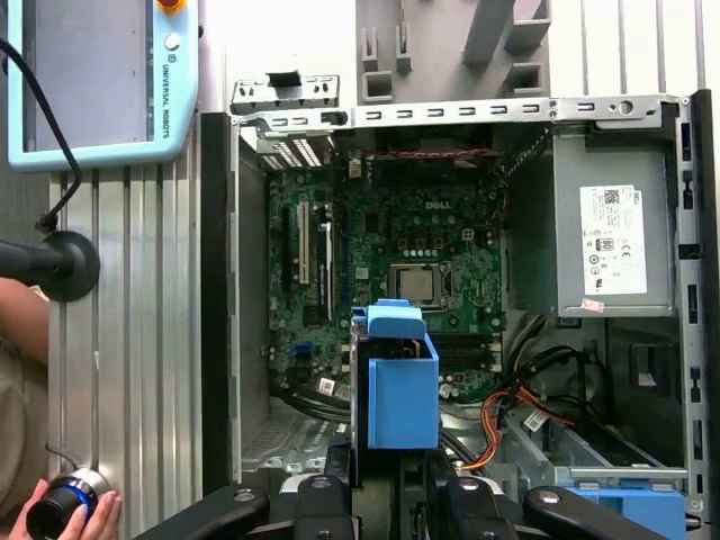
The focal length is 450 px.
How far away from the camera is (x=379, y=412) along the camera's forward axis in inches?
4.82

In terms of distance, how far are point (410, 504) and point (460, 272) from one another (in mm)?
351

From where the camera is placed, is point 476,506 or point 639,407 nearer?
point 476,506

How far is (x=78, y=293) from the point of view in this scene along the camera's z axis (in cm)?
51.0

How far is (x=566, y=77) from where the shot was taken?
477 millimetres

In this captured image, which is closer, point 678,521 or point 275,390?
point 678,521

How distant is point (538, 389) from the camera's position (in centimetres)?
46.1

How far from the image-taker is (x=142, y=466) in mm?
501

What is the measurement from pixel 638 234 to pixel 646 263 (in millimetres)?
21

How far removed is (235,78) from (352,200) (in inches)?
7.97

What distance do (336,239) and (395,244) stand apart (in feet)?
0.263

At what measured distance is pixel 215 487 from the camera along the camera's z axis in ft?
1.038

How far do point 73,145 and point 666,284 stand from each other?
0.582 metres

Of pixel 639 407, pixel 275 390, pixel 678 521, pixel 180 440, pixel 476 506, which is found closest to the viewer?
pixel 476 506

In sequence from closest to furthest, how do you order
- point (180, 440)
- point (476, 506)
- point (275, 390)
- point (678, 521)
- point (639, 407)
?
1. point (476, 506)
2. point (678, 521)
3. point (639, 407)
4. point (275, 390)
5. point (180, 440)

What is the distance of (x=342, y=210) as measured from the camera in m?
0.448

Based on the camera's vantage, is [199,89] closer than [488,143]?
No

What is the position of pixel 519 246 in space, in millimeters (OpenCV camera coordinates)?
(150, -27, 421)

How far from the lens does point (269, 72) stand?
1.182 feet

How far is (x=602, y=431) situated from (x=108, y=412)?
52.0 cm

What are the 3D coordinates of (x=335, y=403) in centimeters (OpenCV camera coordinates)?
(-2.2, 11.3, 39.5)

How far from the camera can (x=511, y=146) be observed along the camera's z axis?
0.363 metres

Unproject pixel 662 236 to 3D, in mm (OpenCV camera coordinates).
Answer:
(213, -27, 311)
